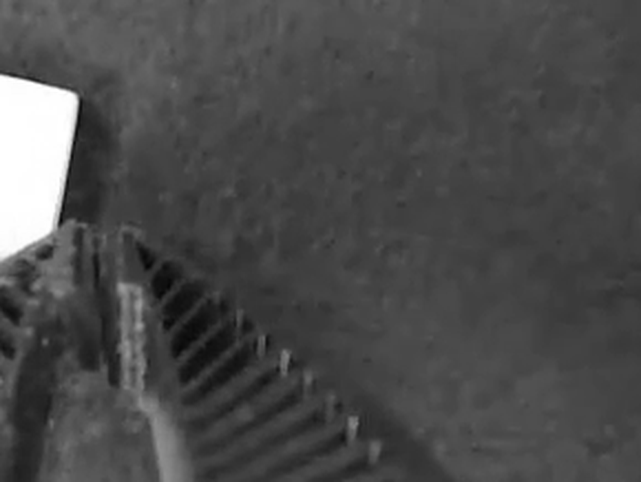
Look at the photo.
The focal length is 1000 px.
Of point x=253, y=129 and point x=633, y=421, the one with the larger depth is point x=633, y=421.
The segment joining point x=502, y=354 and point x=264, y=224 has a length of 4 centimeters.
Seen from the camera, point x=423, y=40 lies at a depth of 12 centimeters.
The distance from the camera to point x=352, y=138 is 13 centimeters.
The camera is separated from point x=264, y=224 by 13 centimeters.
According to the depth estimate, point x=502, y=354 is 14 centimeters from the camera.
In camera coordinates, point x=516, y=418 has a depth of 15 centimeters.
